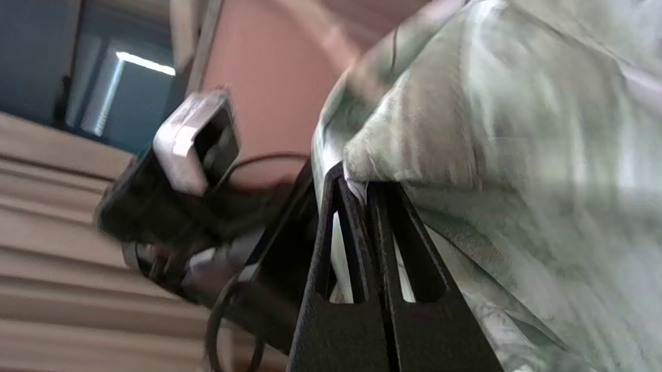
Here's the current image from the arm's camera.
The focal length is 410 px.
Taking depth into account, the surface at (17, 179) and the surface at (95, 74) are 0.5 metres apart.
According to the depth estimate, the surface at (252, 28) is 1.5 metres from the camera.
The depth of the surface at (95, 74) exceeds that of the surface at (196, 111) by 1.3 metres.
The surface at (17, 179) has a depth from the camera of 1.4 metres.
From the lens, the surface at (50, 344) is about 1.6 metres away.
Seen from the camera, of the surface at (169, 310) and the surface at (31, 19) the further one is the surface at (169, 310).
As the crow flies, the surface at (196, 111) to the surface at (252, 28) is 1.4 metres.
